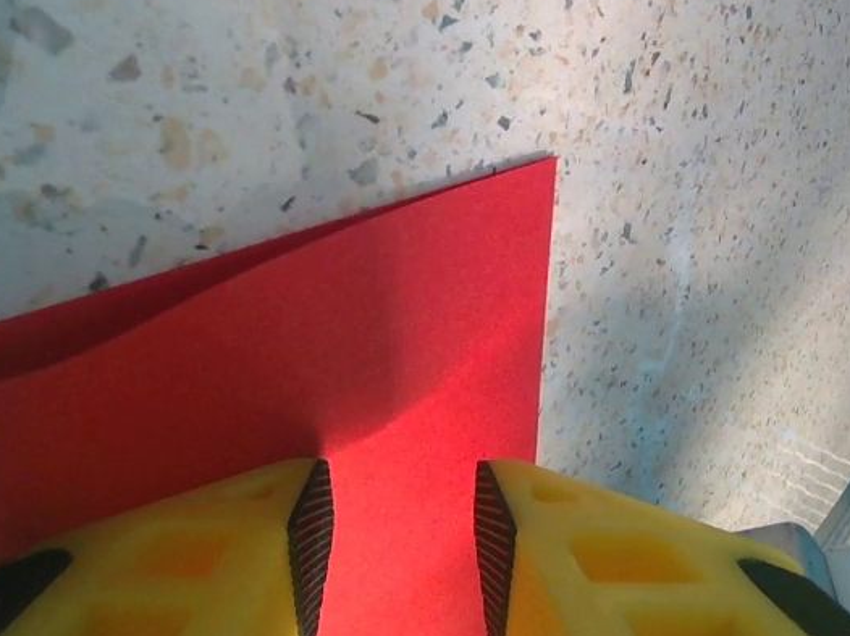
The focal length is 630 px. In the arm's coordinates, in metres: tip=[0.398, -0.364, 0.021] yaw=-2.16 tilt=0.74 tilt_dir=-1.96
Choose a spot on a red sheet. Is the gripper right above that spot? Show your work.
Red sheet: at (369, 343)
Where the gripper would land: (369, 463)
Gap right in the picture ≈ 0.000 m
Gap up in the picture ≈ 0.022 m
Picture right, in the arm's axes = (cos(yaw), sin(yaw)) = (cos(-2.16), sin(-2.16)) = (-0.556, -0.831)
Picture up, in the arm's axes = (-sin(yaw), cos(yaw)) = (0.831, -0.556)
Move = gap right * picture right + gap up * picture up = 0.000 * (-0.556, -0.831) + 0.022 * (0.831, -0.556) = (0.018, -0.012) m
Target = tip + move = (0.398, -0.364) + (0.018, -0.012) = (0.416, -0.376) m
Length of the move = sqrt(0.018^2 + (-0.012)^2) = 0.022 m
Lined up (within 0.02 m)? 0.022 >= 0.02, so no
